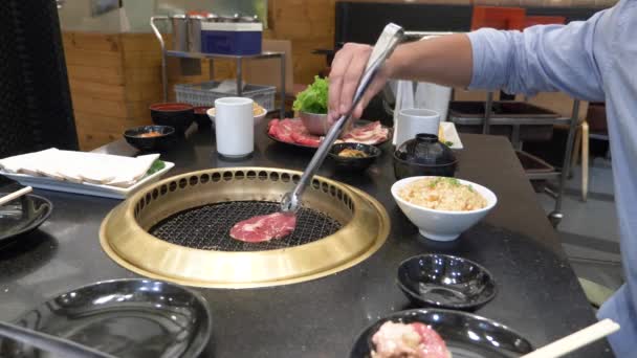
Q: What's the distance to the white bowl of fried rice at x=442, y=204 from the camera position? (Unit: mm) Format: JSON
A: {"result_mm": 839}
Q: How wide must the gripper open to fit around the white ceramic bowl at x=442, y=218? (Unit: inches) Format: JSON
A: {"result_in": 4.1}
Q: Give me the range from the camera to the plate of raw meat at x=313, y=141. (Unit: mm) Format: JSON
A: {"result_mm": 1195}
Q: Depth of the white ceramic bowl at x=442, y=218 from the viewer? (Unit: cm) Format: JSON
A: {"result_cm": 80.7}
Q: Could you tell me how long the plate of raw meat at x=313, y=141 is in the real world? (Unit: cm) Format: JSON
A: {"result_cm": 22.5}
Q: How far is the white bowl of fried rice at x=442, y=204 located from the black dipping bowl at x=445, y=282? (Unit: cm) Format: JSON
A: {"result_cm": 13.7}
